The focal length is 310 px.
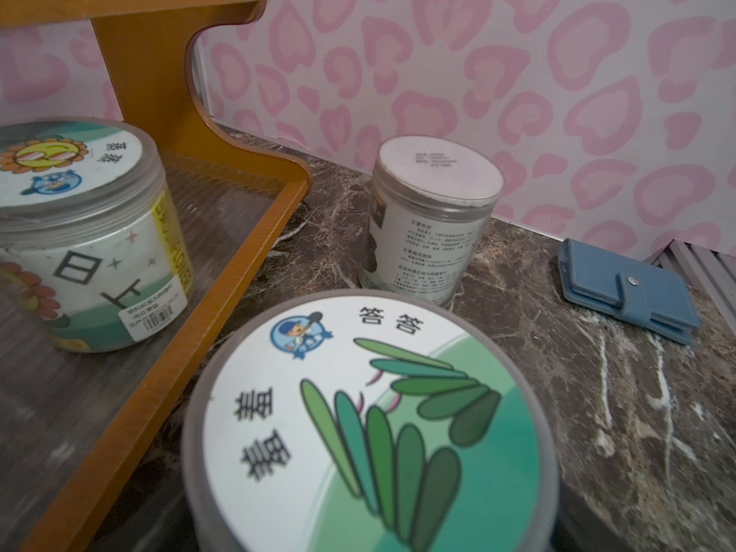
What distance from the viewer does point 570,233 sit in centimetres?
44.1

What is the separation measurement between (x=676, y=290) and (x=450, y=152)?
0.26 meters

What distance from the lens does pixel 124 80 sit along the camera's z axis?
0.894 ft

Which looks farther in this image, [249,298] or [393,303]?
[249,298]

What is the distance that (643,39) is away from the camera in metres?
0.32

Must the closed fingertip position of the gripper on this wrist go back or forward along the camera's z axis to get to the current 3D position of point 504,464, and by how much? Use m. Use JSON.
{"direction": "back", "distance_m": 0.035}

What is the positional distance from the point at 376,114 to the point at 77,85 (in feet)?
1.20

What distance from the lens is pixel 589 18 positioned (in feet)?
1.05

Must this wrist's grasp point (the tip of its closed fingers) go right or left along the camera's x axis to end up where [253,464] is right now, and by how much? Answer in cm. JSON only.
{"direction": "left", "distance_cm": 2.1}

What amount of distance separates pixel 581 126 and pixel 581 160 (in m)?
0.04

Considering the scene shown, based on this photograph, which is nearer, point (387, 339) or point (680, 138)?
point (387, 339)

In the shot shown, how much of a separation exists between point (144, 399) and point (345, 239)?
0.19 m

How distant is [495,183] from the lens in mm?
194

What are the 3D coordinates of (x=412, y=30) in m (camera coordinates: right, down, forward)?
(0.054, -0.278, 0.373)

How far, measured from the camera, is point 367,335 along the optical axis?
3.72 inches

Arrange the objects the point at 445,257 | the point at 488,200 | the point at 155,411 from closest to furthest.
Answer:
the point at 155,411 < the point at 488,200 < the point at 445,257

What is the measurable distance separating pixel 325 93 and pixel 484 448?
19.15 inches

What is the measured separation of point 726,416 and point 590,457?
130mm

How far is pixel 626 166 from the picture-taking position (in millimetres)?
377

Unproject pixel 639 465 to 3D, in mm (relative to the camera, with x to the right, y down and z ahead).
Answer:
(166, 108, 190)

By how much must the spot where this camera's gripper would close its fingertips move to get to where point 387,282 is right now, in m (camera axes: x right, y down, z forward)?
(0.015, -0.046, 0.129)

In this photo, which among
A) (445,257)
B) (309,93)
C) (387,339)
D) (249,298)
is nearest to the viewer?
(387,339)

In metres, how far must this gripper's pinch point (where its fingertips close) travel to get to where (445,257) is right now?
0.13

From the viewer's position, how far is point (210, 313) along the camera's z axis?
0.607ft

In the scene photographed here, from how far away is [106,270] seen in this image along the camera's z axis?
14.2 centimetres

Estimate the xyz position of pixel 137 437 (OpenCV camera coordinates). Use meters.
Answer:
(-0.101, 0.067, 0.135)
